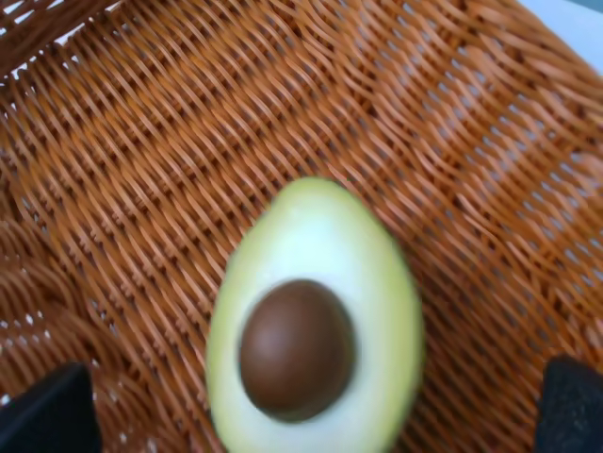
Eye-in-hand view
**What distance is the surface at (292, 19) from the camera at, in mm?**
It's 235 millimetres away.

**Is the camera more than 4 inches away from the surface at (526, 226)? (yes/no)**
yes

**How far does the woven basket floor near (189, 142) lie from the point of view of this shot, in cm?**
22.2 centimetres.

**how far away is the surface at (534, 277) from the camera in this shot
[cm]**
Approximately 19.6 centimetres.

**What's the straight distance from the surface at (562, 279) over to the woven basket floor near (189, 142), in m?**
0.143 metres

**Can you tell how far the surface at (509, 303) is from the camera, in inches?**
It's roughly 7.7 inches from the lens.

